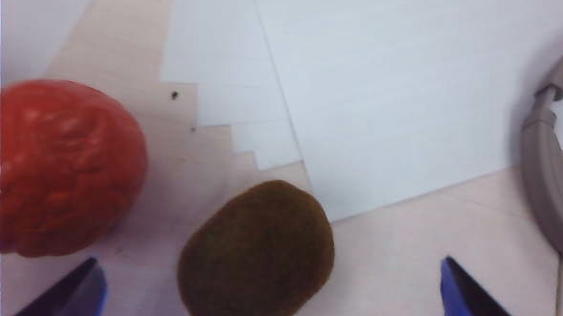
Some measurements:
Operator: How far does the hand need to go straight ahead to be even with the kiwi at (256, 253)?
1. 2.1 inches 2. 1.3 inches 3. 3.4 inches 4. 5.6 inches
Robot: 1. 2.1 inches
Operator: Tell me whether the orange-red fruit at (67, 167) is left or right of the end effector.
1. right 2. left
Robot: 2. left
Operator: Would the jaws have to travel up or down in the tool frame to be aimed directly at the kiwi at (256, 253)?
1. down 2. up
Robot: 1. down
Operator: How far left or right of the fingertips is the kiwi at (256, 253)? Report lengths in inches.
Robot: Left 0.6 inches.
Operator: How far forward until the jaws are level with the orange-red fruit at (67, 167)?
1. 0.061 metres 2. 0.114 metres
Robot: 1. 0.061 metres
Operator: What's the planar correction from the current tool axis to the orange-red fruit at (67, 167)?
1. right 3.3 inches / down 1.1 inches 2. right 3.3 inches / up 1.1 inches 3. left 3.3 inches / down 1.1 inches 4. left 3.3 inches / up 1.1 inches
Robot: 3. left 3.3 inches / down 1.1 inches
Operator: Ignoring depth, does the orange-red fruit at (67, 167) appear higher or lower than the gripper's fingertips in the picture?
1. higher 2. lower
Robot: 1. higher
